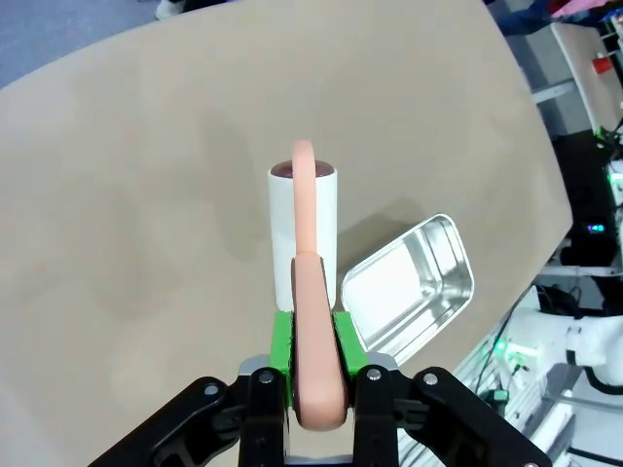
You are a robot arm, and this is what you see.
[request] The table located at <147, 195> is how far from the camera, in cm? A rough figure will do.
[reply] 32
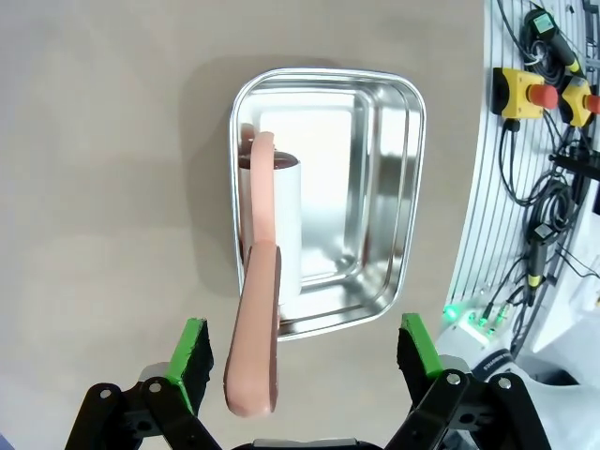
[request] The salmon-coloured arched handle located at <258, 328> is how far from the camera, in cm? A rough figure will do.
[reply] 13
